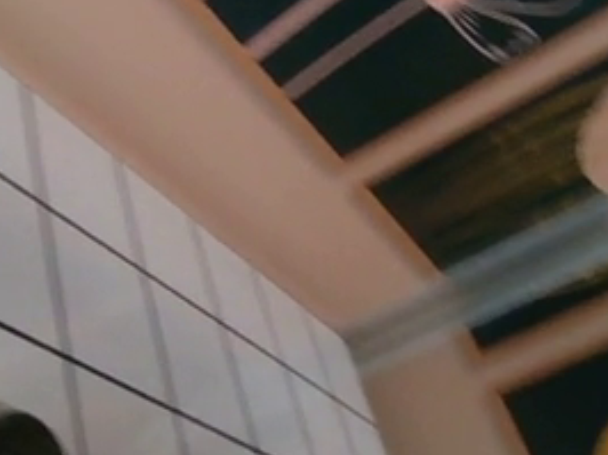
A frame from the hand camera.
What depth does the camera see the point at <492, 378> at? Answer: 0.948 m.
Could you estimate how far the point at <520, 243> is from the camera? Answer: 0.957 m.
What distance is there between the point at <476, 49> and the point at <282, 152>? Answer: 0.164 m.
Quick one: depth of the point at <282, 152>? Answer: 0.736 m.
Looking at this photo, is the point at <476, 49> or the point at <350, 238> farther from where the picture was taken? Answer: The point at <350, 238>.
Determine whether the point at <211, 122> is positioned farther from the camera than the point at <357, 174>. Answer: Nope.
